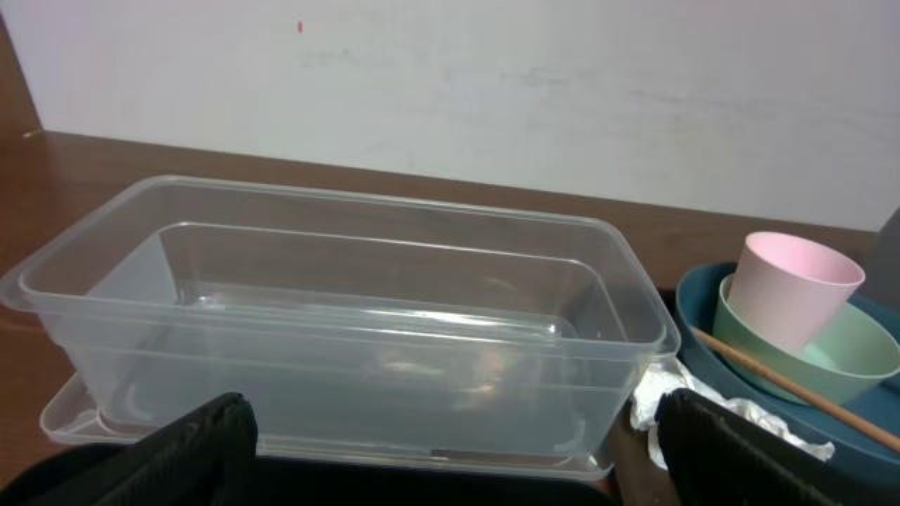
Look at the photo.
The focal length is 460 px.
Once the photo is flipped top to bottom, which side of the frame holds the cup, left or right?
Right.
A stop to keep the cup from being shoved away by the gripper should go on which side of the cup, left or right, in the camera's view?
Right.
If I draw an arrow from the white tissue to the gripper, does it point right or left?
Left.
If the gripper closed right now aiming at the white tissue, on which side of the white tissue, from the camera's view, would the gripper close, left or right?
Left.
